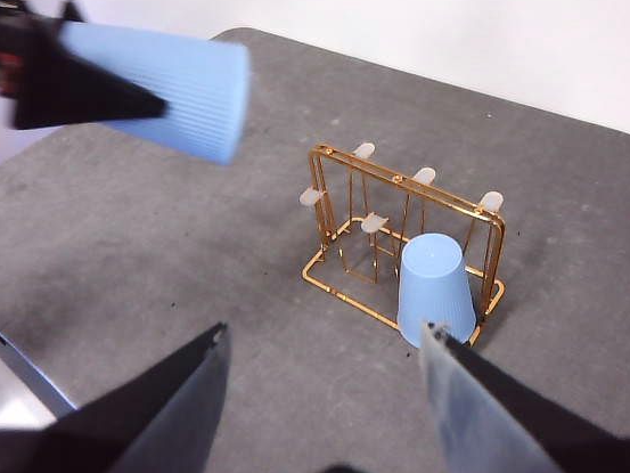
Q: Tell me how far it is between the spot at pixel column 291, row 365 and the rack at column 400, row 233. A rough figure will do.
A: Roughly 235 mm.
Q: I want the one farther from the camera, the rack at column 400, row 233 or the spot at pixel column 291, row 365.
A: The rack at column 400, row 233.
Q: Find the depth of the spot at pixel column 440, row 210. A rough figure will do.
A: Roughly 711 mm.
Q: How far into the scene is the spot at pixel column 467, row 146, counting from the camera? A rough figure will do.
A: Roughly 794 mm.
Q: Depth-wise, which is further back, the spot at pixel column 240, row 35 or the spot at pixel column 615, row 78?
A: The spot at pixel column 240, row 35.
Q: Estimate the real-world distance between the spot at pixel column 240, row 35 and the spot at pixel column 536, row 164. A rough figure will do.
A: Roughly 694 mm.
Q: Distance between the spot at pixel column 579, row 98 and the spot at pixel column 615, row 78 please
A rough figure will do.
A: Roughly 62 mm.
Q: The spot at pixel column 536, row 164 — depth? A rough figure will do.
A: Roughly 750 mm.
